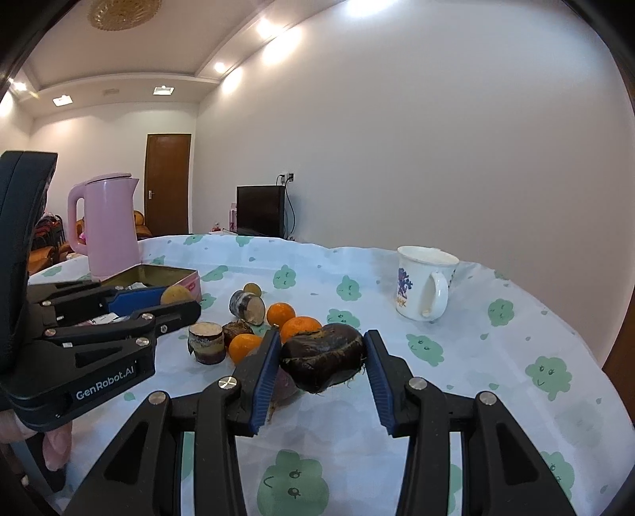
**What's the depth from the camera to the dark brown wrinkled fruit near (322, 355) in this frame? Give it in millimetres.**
100

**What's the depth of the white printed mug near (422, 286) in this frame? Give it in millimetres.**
321

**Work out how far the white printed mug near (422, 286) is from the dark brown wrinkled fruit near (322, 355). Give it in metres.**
0.263

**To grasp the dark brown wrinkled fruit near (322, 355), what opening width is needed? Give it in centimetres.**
3.7

